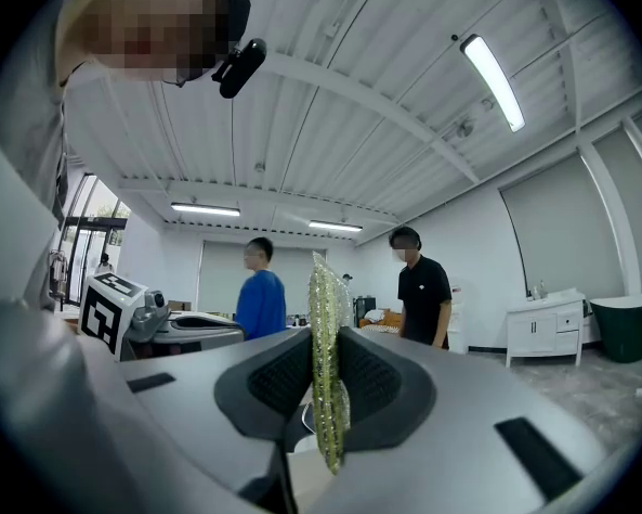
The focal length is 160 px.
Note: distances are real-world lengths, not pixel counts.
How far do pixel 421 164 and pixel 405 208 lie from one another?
1381 mm

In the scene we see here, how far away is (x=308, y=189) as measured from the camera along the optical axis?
2584 mm

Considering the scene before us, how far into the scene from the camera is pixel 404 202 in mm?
2969

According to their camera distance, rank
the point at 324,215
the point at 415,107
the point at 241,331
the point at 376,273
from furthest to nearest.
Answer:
the point at 376,273 → the point at 324,215 → the point at 415,107 → the point at 241,331

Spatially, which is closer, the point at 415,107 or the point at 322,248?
the point at 415,107

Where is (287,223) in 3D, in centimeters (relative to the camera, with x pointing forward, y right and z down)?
(395.7, -83.3, -81.3)

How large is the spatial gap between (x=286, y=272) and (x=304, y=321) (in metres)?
1.479

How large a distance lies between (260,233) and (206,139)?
300.2 centimetres

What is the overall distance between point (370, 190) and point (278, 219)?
2.153 meters

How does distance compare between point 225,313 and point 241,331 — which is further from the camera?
point 225,313

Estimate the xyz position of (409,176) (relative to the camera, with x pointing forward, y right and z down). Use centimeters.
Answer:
(220.3, 139.2, -126.3)

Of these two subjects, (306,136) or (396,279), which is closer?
(306,136)

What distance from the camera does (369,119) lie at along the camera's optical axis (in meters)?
1.348

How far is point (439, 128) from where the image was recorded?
4.299 ft

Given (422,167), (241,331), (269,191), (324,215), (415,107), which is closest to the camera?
(241,331)

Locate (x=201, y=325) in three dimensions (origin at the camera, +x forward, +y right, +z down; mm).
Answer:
(190, -164, 96)

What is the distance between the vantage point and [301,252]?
16.046 ft

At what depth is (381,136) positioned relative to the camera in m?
1.543

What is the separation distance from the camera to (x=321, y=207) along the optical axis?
2.891 metres

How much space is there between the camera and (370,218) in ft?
10.777

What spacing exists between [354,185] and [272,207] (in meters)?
1.680

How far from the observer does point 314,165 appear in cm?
205.1

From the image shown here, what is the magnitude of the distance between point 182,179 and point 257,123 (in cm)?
170.4
